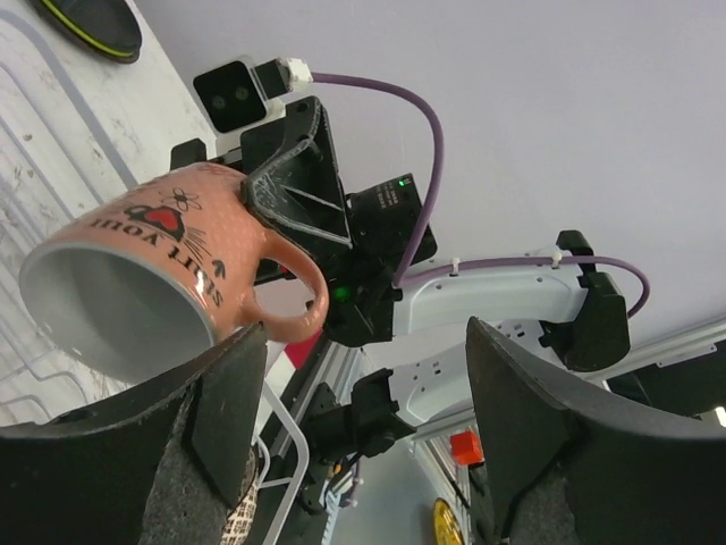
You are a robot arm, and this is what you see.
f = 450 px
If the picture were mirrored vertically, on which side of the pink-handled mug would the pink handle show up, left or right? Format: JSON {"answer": "right"}
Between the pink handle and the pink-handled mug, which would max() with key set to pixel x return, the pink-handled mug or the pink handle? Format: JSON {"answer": "the pink handle"}
